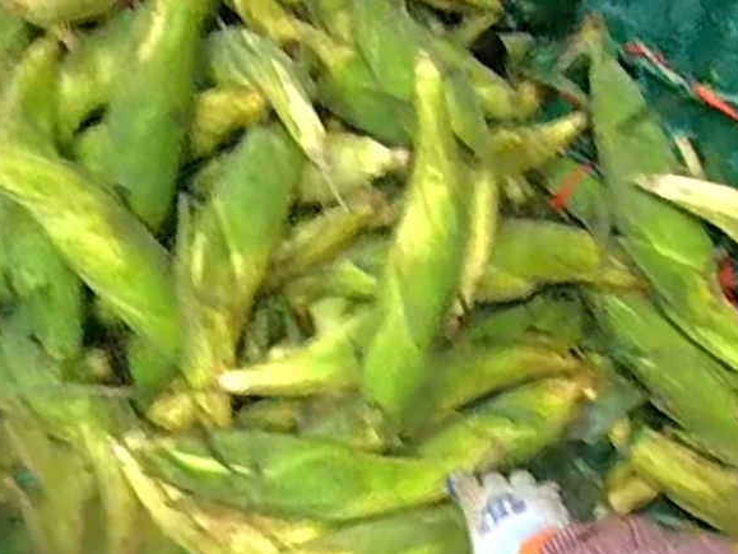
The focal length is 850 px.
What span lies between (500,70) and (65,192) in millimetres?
516

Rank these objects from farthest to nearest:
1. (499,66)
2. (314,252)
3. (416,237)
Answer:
1. (499,66)
2. (314,252)
3. (416,237)

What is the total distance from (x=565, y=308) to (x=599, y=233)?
100 millimetres

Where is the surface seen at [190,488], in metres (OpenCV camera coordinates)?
(-0.165, 0.196, 0.781)

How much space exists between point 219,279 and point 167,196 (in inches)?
4.81

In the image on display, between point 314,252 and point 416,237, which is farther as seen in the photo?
point 314,252

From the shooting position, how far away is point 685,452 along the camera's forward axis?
0.820 metres

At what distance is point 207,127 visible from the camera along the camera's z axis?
889 millimetres

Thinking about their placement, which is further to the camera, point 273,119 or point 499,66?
point 499,66

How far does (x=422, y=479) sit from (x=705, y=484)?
27.5 cm

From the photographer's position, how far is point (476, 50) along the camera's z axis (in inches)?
39.97

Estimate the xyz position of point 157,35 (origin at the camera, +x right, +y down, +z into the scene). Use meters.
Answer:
(-0.206, -0.236, 0.844)

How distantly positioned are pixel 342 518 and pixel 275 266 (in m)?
0.262

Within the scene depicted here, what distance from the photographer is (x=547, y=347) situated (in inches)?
35.53

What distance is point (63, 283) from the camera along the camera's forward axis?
2.708ft

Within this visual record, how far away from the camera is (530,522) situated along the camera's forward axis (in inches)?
26.05

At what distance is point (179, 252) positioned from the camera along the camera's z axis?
0.831 metres

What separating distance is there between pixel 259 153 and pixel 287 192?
2.56 inches

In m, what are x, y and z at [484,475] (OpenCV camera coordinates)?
(0.103, 0.177, 0.744)

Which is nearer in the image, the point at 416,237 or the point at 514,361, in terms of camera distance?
the point at 416,237

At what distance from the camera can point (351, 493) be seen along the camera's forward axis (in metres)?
0.760

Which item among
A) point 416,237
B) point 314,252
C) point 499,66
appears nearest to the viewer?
point 416,237

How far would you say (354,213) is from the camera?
2.766 feet
